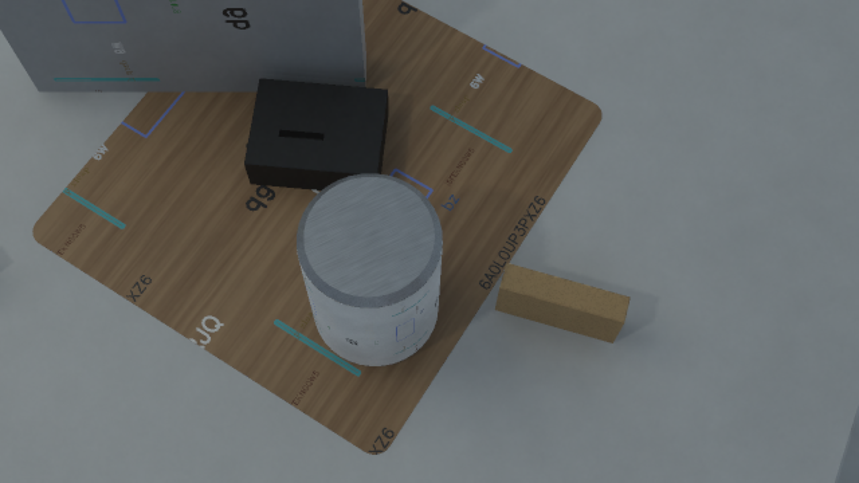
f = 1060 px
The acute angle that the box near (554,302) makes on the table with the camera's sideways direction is 17°.
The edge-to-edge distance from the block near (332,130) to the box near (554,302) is 9.6 centimeters.
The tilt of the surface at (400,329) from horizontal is 90°.
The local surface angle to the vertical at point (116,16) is 0°.
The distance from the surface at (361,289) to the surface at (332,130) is 15.9 centimeters.
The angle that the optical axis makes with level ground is 67°.
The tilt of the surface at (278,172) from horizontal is 88°.
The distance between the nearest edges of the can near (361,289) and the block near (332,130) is 3.8 centimeters.
